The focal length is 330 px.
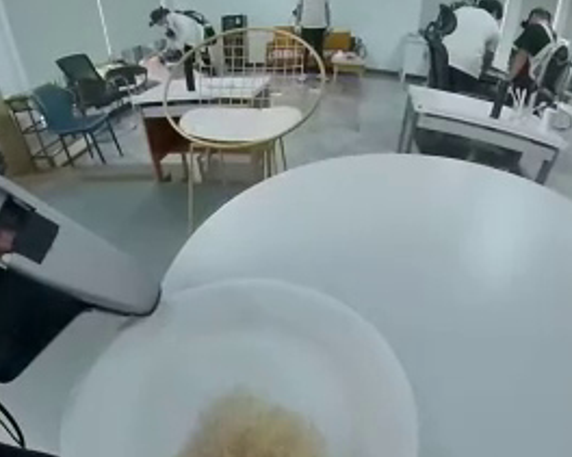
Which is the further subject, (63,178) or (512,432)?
(63,178)

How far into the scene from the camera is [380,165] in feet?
1.184

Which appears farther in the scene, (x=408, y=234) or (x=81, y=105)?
(x=81, y=105)

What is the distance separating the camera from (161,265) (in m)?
1.434

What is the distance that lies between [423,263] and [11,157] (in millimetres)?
3449

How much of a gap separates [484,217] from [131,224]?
69.81 inches

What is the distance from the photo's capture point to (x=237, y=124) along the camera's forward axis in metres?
1.127

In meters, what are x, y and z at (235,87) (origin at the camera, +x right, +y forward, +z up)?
(-0.230, 1.576, 0.678)

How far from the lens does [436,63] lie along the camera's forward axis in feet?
6.149

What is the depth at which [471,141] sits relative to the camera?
156.1 cm

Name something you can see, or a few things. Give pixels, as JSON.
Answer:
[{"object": "plate", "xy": [308, 349]}]

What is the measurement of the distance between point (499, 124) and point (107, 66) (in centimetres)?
428.7

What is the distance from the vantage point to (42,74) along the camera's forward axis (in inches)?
115.20

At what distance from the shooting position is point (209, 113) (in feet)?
4.004

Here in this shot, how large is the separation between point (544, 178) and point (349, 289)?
64.58 inches

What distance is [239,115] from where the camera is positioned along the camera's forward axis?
3.928 ft

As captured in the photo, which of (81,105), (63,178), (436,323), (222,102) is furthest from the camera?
(81,105)

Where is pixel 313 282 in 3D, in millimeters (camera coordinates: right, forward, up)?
(19, 219, -36)
